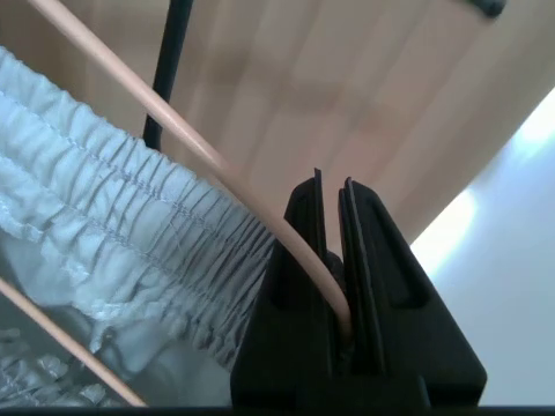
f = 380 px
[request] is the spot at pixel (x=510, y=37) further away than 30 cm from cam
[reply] Yep.
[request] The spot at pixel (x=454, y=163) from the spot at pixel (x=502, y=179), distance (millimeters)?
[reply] 108 mm.
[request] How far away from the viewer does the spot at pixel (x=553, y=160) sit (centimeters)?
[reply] 66.6 cm.
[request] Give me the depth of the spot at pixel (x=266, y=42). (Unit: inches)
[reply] 23.3 in.
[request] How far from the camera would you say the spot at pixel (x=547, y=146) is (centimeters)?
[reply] 67.1 cm.
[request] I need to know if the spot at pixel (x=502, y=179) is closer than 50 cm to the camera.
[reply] Nope.
